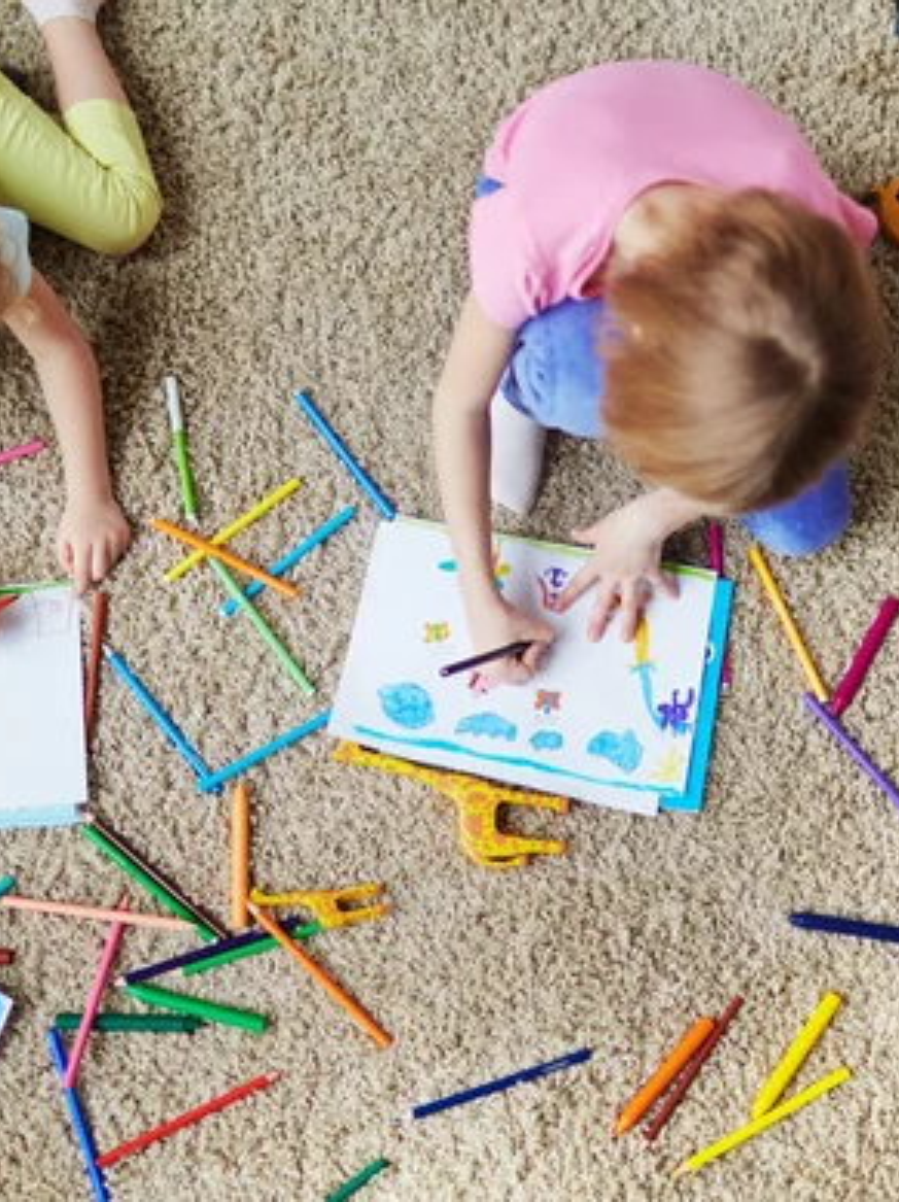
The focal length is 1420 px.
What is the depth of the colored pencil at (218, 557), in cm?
101.8
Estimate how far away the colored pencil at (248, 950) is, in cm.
98.8
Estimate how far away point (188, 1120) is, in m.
0.98
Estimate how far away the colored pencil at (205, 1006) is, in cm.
98.2
